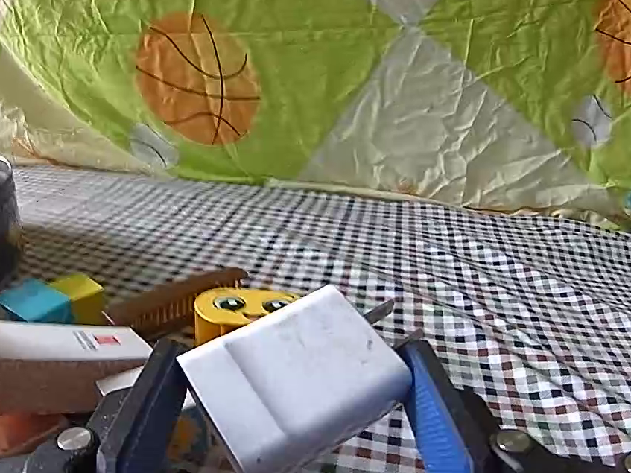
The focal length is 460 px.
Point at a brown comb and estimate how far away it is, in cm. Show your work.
Location: (181, 302)
Endpoints: (171, 280), (188, 327)
Size in the image = sqrt((188 - 171)^2 + (327 - 280)^2) = 50 px
True size ≈ 3.0 cm
Depth = focal length * true size / size in the image = 460 * 3.0 / 50 = 27.6 cm
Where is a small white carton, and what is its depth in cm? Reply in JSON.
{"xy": [62, 362], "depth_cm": 16.3}
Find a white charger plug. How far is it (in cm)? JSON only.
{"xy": [296, 381], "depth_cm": 10.1}
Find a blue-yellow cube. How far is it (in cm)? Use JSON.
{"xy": [51, 299], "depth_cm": 22.3}
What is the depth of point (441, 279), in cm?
35.9
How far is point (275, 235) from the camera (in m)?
0.42
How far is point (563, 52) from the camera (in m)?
0.44
